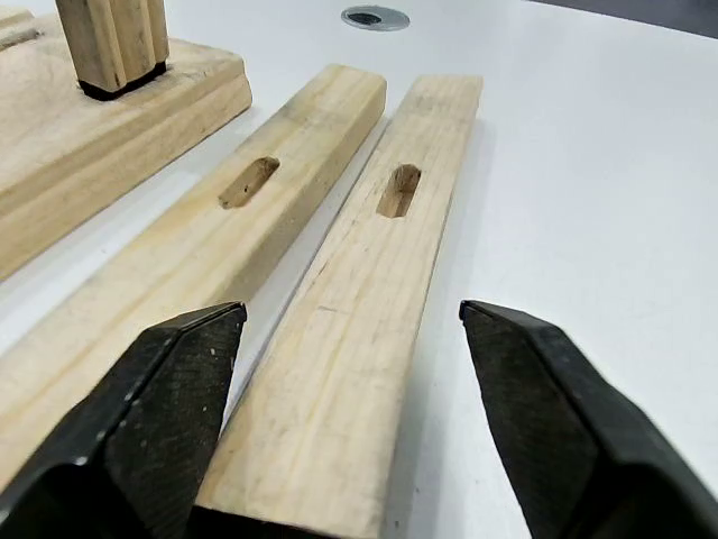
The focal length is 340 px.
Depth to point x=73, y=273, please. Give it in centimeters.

12.9 cm

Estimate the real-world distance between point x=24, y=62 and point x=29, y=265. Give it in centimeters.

12.2 cm

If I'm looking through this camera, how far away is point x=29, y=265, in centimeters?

12.9 cm

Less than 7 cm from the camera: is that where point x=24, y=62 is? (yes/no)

no

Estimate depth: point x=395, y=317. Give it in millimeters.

103 mm

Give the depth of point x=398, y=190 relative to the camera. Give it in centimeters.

14.6 cm

